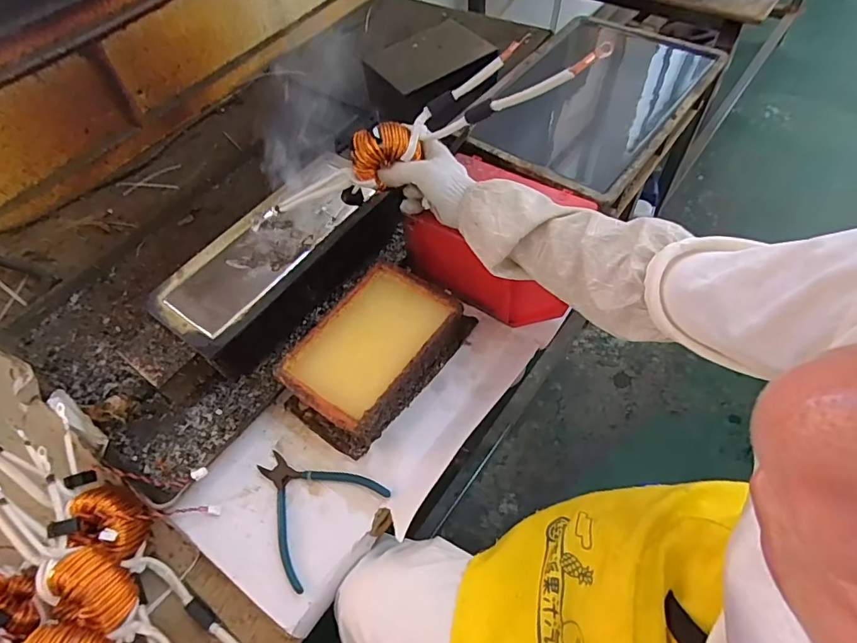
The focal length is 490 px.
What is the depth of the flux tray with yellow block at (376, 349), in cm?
59.0
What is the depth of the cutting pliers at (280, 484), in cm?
53.0
